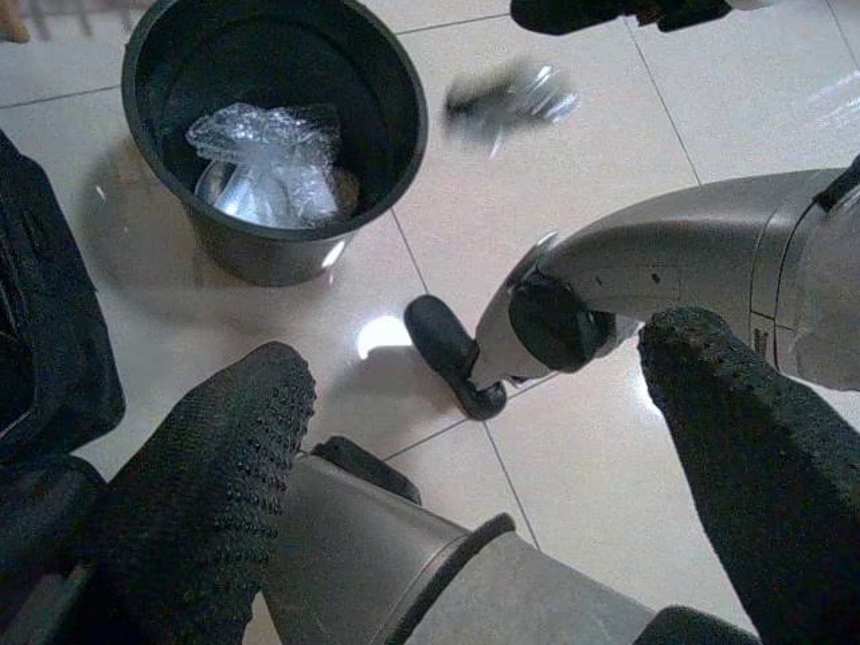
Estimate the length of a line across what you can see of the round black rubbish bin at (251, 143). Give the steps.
Physical size ≈ 22.9 cm
Edges: (137, 143), (425, 143)
Size in pixels = 425 - 137 = 288 px
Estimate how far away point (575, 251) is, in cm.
35.8
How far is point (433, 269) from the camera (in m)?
0.73
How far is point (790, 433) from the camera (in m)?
0.07
